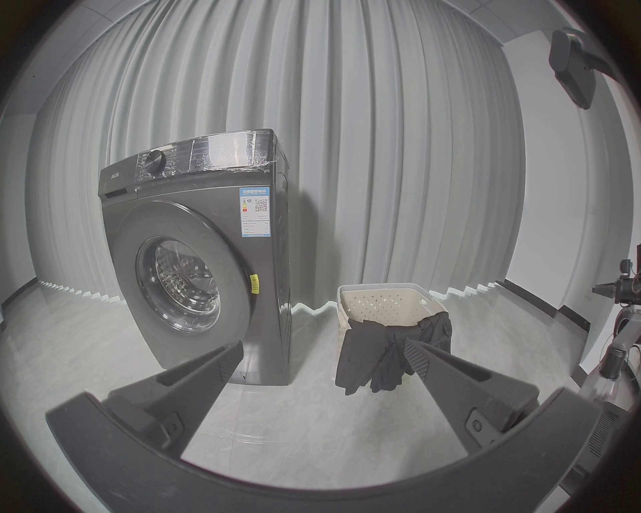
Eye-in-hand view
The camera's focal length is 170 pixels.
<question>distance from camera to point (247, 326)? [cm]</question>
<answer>40.4</answer>
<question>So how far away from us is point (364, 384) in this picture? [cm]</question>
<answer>51.7</answer>
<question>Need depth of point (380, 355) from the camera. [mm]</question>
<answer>434</answer>
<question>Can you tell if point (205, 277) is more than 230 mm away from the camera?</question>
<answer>yes</answer>
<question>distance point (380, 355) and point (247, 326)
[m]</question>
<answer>0.368</answer>
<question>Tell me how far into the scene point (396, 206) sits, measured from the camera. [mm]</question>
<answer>953</answer>
